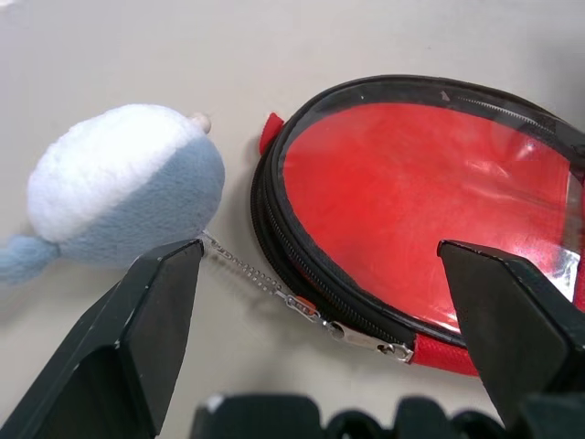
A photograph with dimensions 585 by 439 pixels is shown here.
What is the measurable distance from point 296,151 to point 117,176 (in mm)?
92

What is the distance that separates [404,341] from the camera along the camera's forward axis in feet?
0.430

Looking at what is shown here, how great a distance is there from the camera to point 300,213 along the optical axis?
168mm

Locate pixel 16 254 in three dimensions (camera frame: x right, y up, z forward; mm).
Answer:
(-94, -11, 122)

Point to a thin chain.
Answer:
[248,269]

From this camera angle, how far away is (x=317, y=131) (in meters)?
0.201

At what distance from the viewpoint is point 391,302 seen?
14.5 cm

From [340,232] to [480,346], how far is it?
0.092 meters

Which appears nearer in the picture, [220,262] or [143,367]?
[143,367]

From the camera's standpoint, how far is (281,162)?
18.0 cm

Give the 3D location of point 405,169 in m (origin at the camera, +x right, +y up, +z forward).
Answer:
(0.062, 0.028, 0.198)

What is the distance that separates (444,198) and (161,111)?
144 millimetres

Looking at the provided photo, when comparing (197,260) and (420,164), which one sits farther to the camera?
(420,164)

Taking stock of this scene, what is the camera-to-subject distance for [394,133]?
0.212 metres

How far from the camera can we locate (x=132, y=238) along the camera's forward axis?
0.435ft

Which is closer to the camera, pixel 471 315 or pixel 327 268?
pixel 471 315

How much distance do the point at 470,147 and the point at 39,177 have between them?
0.213m

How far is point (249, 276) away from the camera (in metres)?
0.166
